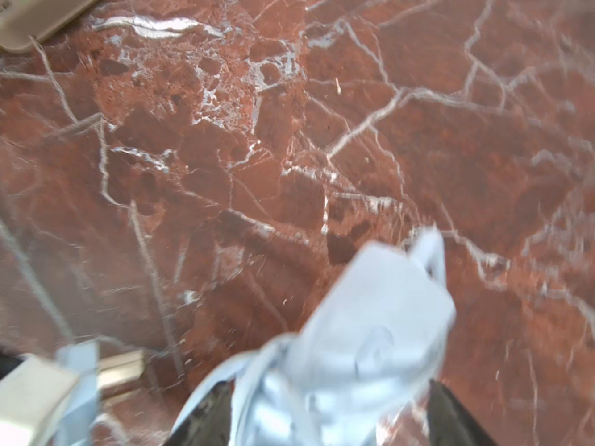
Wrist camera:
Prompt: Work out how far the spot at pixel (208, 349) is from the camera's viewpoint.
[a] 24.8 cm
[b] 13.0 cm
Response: a

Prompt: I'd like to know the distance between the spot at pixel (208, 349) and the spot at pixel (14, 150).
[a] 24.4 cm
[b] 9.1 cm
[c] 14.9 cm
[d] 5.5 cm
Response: a

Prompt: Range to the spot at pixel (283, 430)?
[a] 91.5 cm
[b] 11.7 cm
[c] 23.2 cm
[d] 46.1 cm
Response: b

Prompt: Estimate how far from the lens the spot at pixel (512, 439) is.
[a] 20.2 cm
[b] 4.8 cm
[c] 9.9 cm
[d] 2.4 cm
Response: a

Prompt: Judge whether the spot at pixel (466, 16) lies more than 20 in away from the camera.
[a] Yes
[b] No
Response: b

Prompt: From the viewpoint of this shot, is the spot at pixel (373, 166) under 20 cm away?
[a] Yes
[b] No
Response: b

